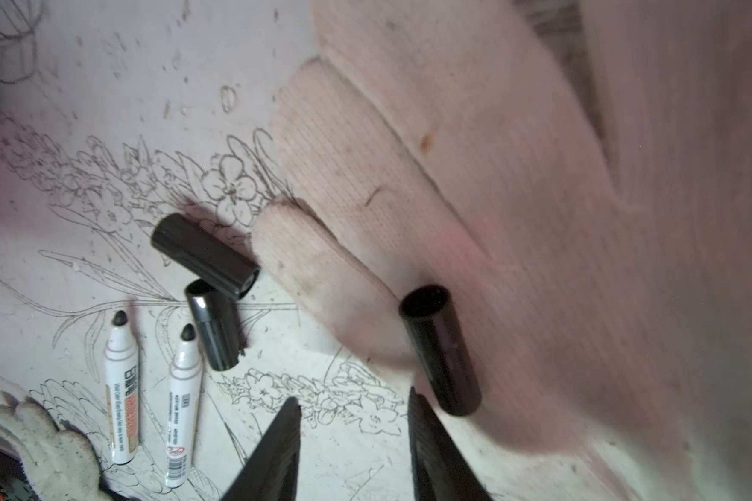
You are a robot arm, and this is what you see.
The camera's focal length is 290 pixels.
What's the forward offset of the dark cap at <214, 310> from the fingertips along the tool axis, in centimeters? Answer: 2.3 centimeters more.
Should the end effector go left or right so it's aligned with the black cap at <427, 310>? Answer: Right, I think.
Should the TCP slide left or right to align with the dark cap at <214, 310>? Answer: Hmm, left.
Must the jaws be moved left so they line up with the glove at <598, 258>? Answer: no
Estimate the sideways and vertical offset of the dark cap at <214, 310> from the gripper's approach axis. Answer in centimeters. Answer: Go 4.9 centimeters left and 2.2 centimeters up.
